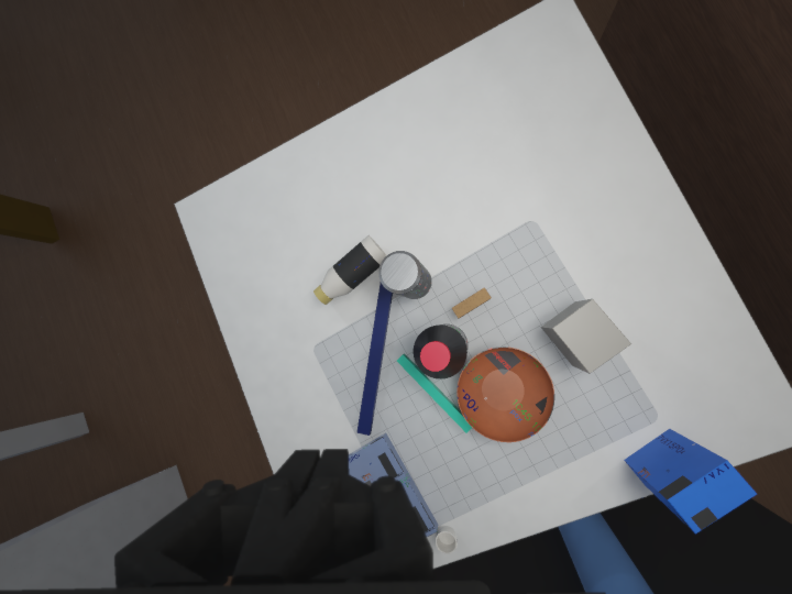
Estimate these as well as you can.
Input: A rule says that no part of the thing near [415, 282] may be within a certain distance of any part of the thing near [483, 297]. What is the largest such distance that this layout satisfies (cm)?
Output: roughly 4.3 centimetres
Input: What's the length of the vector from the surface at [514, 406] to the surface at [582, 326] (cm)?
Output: roughly 16.0 centimetres
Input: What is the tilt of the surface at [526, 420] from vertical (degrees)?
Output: roughly 51°
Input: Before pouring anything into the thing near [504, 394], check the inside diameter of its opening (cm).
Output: roughly 12.7 centimetres
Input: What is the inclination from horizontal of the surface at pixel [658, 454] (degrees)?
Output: roughly 90°
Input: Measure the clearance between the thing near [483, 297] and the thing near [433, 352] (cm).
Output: roughly 1.2 centimetres
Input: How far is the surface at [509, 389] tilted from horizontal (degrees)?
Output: roughly 0°
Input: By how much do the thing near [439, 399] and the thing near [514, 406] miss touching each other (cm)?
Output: roughly 0.9 centimetres
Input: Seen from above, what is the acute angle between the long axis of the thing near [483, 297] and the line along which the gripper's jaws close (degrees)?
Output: roughly 31°
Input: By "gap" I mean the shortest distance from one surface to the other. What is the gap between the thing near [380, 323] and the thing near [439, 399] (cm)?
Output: roughly 2.4 centimetres
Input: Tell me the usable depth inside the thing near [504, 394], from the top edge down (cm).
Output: roughly 3.4 centimetres
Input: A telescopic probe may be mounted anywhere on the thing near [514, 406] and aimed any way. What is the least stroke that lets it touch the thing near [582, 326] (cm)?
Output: roughly 3.4 centimetres
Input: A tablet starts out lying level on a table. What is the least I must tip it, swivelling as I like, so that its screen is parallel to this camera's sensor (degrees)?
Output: roughly 11°
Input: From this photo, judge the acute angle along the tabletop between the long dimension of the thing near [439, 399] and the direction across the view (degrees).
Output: roughly 45°
